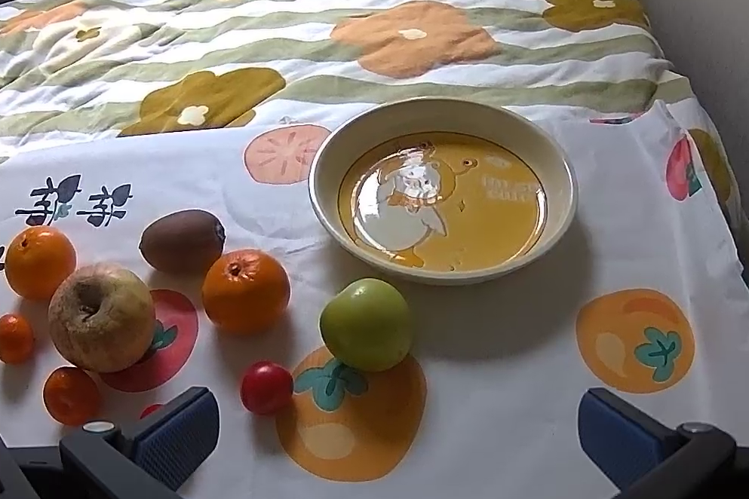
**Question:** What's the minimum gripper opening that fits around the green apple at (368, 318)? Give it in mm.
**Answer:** approximately 55mm

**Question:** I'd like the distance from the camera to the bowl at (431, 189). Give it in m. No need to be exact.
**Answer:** approximately 0.45m

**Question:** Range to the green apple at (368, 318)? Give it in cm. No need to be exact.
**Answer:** approximately 33cm

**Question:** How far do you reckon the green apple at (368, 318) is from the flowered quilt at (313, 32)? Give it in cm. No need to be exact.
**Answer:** approximately 81cm

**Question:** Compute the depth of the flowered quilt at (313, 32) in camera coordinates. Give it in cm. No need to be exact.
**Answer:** approximately 98cm

